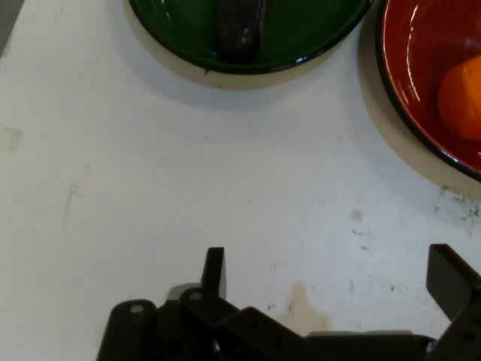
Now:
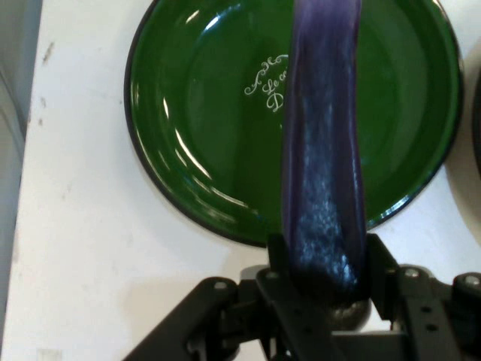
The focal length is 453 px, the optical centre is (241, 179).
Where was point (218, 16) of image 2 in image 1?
out of view
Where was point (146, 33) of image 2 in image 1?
out of view
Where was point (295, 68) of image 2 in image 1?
out of view
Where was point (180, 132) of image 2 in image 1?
out of view
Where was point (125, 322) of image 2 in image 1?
[80, 115]
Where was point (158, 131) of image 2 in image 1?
out of view
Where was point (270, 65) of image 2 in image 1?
out of view
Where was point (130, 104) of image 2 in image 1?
out of view
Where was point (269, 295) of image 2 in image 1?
out of view
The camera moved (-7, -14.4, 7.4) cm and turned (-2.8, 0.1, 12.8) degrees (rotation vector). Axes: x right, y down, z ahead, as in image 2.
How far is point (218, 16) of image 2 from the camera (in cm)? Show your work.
Same point in image 1: out of view, so can't triangulate
Depth: about 34.1 cm
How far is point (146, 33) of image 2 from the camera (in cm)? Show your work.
Same point in image 1: out of view, so can't triangulate
Depth: about 32.0 cm
